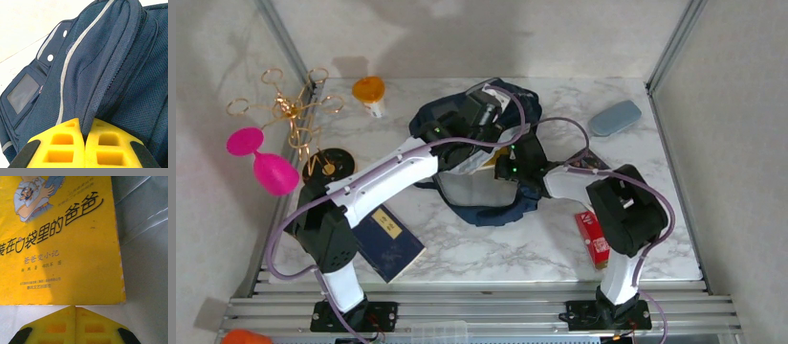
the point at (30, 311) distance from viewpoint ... 6in
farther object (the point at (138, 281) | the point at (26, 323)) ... the point at (26, 323)
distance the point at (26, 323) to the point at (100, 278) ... 5in
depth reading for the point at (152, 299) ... 4in
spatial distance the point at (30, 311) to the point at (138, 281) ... 5in
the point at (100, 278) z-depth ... 4in
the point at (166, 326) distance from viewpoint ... 4in
